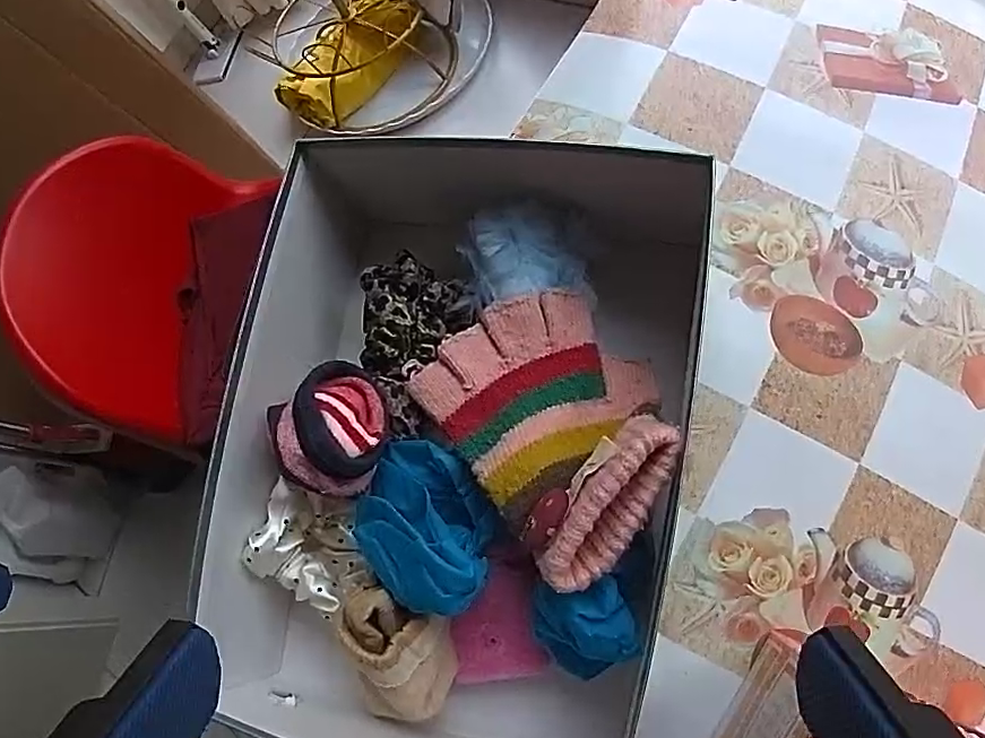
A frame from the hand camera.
When the blue cloth at pixel 424,523 is moved to the pink sponge, is the motion up or down in the image?
down

Is the width of the blue cloth at pixel 424,523 greater than 0.09 meters? Answer yes or no.
no

